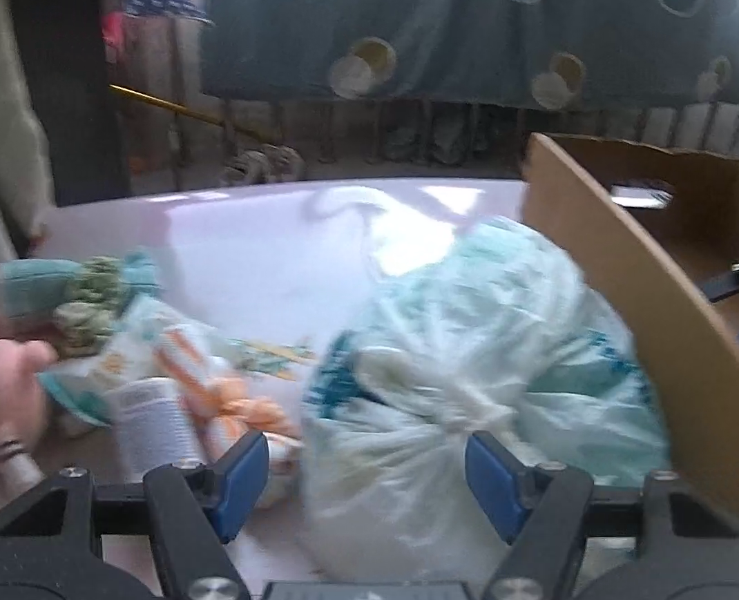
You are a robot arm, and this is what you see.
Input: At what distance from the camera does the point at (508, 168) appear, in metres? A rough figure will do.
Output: Approximately 1.57 metres.
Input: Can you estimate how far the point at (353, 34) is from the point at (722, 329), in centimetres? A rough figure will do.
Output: I get 129 centimetres.
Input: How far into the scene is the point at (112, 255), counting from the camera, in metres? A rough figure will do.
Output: 0.48 metres.
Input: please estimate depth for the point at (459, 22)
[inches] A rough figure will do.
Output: 49 inches.
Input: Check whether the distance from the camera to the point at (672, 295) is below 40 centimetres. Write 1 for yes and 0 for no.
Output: 1
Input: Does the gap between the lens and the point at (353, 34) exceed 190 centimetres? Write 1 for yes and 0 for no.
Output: 0
